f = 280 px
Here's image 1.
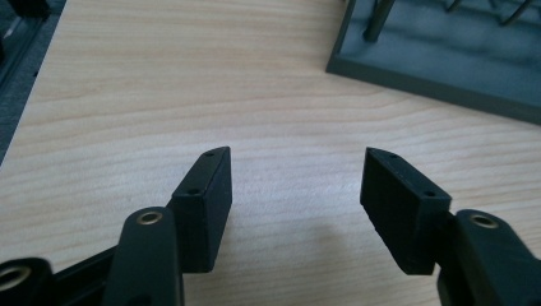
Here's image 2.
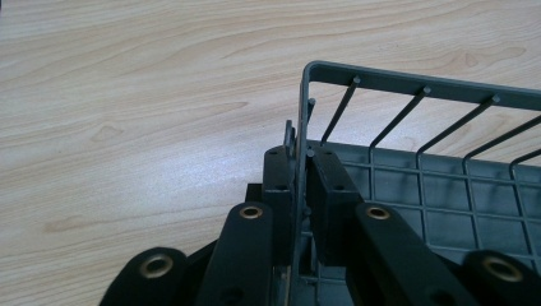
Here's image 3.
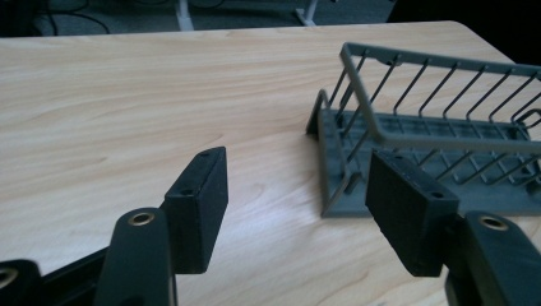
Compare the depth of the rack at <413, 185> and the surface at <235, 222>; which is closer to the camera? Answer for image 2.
the surface at <235, 222>
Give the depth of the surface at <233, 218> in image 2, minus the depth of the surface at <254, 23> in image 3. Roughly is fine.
-1573mm
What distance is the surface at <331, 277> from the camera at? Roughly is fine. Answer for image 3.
201mm
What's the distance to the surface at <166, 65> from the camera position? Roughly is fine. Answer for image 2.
222mm
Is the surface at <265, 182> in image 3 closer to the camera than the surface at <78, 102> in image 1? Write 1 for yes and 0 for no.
0
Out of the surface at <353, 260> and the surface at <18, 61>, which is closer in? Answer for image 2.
the surface at <353, 260>
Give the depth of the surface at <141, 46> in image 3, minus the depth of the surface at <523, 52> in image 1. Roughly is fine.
126mm
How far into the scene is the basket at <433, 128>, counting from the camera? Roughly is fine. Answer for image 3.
271mm
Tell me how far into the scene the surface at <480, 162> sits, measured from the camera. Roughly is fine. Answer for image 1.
148mm
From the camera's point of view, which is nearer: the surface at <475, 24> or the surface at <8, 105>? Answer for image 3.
the surface at <8, 105>
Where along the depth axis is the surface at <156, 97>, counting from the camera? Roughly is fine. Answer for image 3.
274mm
